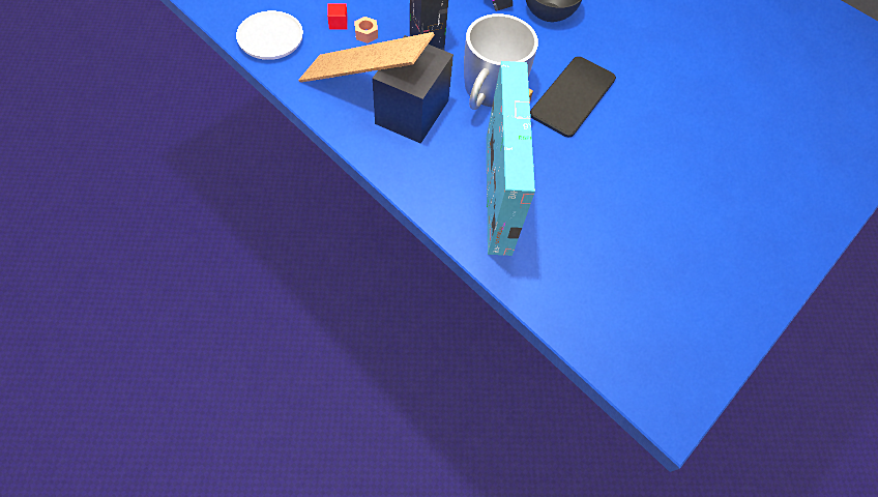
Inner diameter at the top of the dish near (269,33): 8.8 centimetres
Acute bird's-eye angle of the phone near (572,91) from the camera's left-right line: 55 deg
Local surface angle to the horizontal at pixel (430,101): 90 deg
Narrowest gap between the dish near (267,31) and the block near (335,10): 3.9 centimetres
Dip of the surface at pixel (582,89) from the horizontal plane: 0 deg
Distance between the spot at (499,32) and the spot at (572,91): 13.0 centimetres
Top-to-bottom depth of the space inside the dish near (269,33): 1.1 centimetres
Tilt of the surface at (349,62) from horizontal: 34 deg
